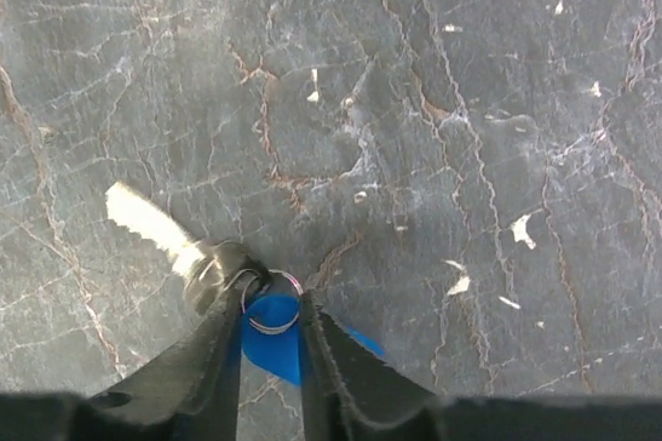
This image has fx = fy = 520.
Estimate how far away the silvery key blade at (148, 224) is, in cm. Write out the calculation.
Physical size ≈ 3.2 cm
Opposite edges: (107, 191), (195, 263)
Size in pixels = sqrt((195 - 107)^2 + (263 - 191)^2) = 114 px
Distance from the camera = focal length * physical size / size in pixels = 520 * 3.2 / 114 = 14.6 cm
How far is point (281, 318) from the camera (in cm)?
14.7
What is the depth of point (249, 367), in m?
0.160
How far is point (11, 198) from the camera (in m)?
0.146
